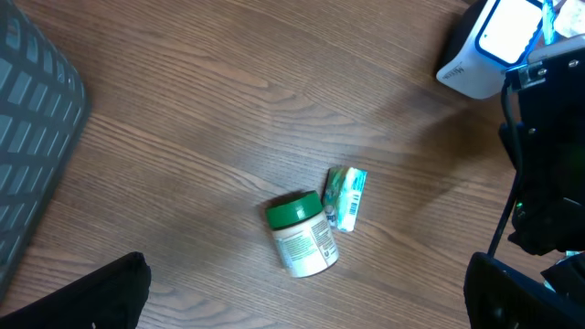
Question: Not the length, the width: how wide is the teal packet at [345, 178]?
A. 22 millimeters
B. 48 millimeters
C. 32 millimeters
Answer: B

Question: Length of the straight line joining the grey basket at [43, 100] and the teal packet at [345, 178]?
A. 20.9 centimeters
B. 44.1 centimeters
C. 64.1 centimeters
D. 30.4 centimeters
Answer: D

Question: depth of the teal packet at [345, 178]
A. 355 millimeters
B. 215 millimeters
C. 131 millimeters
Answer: A

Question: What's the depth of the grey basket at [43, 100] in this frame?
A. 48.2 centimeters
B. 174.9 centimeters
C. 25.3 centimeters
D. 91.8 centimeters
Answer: C

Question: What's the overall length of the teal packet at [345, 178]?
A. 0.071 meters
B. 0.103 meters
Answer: A

